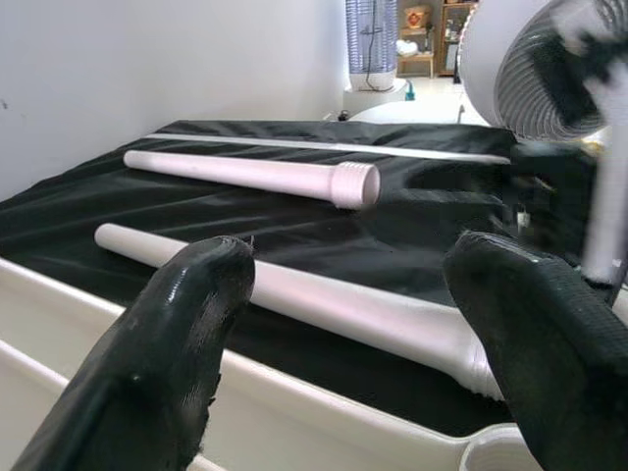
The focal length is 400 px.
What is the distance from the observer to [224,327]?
8.1 cm

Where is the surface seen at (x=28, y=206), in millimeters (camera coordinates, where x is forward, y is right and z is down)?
(504, -368, -33)

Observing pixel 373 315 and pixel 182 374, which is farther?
pixel 373 315

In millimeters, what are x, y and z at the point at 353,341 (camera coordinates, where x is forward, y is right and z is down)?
(276, 25, 76)

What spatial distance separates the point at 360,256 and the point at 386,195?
0.416ft

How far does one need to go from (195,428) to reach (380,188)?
42.1 cm

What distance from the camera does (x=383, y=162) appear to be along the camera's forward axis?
544 mm

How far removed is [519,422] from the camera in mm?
74

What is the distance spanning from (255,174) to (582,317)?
42.6 cm

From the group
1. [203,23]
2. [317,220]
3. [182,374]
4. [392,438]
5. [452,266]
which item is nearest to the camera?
[182,374]

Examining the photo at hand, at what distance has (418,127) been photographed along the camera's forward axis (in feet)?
2.15

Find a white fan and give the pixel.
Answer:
[549,59]

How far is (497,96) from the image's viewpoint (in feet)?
1.75

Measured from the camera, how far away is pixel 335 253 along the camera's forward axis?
36.1cm

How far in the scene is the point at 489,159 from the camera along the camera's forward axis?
1.725 ft

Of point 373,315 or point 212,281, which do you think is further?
point 373,315

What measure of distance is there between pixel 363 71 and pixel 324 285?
1.19m

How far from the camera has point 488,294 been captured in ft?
0.27
